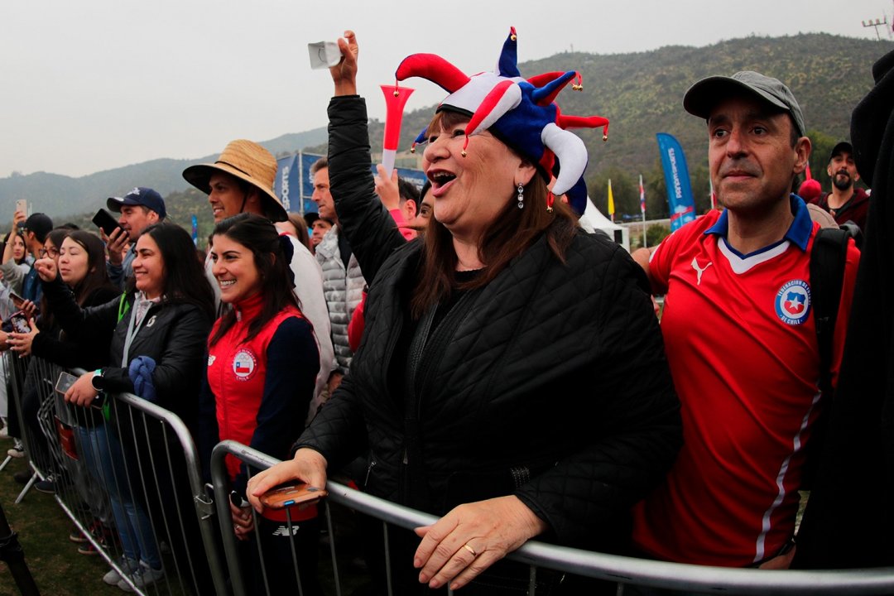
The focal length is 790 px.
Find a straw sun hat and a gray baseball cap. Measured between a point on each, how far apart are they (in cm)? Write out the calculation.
Straw sun hat: pixel (243, 170), depth ≈ 268.5 cm
Gray baseball cap: pixel (737, 85), depth ≈ 143.5 cm
Gap in the image plane ≈ 122.8 cm
Depth gap = 268.5 - 143.5 = 125.0 cm
Straight-line distance = √(gap in the image plane² + depth gap²) = √(122.8² + 125.0²) = 175.2 cm
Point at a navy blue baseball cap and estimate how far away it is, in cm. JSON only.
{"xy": [140, 199], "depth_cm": 312.2}
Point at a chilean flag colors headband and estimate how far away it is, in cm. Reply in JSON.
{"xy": [516, 112], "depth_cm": 143.5}
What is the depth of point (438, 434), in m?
1.327
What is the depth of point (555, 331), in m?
1.295
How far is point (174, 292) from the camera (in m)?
2.368
